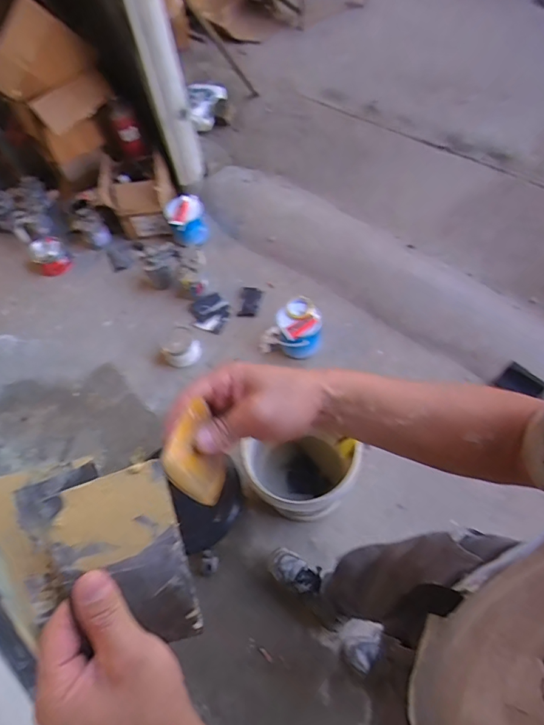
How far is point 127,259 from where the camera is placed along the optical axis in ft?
6.82

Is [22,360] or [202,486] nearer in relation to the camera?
[202,486]

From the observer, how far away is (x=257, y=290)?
1.85 metres

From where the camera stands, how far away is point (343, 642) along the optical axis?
47.85 inches

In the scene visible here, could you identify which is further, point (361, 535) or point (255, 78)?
point (255, 78)

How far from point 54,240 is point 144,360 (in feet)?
2.31

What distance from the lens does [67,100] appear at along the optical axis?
174.1cm

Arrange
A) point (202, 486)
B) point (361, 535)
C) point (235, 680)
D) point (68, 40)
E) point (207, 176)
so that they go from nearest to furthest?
point (202, 486)
point (235, 680)
point (361, 535)
point (68, 40)
point (207, 176)

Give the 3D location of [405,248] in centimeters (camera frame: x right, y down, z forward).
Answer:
(56.7, -48.4, 186.8)

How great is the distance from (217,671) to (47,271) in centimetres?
166.7

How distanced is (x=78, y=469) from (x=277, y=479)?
3.662 feet

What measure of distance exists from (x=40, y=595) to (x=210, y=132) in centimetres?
245.3

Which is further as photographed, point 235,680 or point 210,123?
point 210,123

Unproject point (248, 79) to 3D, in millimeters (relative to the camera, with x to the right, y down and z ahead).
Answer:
(-128, -1545, 2400)

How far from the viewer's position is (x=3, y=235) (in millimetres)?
2129

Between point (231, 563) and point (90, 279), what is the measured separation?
1417 mm

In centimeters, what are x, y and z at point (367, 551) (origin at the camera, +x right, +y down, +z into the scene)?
(18.5, 36.6, 85.1)

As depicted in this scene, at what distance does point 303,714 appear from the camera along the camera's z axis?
3.796 ft

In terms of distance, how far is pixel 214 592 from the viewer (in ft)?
4.27

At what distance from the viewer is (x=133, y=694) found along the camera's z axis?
0.25 meters

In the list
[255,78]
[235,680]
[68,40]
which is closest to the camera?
[235,680]

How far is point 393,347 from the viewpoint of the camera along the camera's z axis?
5.515 ft

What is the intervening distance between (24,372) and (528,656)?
73.72 inches
